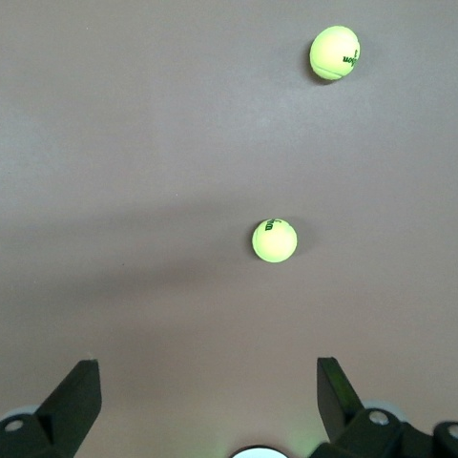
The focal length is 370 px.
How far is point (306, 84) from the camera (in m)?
0.554
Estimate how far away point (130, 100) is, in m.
0.561
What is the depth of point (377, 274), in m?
0.623
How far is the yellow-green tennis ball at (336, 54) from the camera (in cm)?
52.7
